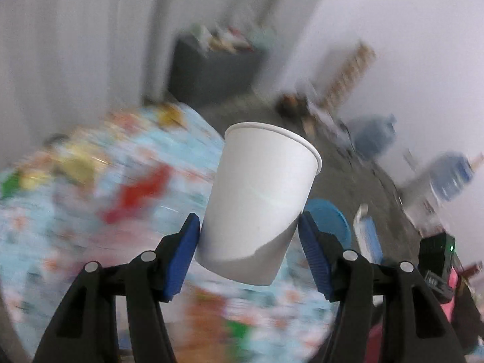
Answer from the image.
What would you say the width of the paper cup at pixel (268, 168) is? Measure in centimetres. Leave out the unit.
4.6
